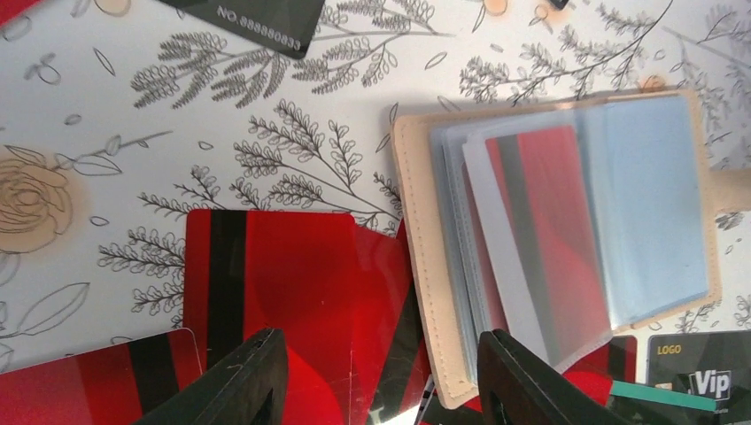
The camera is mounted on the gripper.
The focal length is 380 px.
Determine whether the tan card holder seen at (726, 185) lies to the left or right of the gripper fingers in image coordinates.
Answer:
Right.
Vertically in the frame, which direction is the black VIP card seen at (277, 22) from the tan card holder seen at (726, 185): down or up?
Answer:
Up.
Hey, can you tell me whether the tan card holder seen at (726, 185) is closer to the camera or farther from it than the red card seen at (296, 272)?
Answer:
Farther.
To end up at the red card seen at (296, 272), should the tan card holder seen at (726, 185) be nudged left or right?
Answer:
Left.
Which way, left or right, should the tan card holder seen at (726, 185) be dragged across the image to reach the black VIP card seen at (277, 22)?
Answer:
Left.
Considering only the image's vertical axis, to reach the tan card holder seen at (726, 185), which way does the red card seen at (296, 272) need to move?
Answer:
Up.
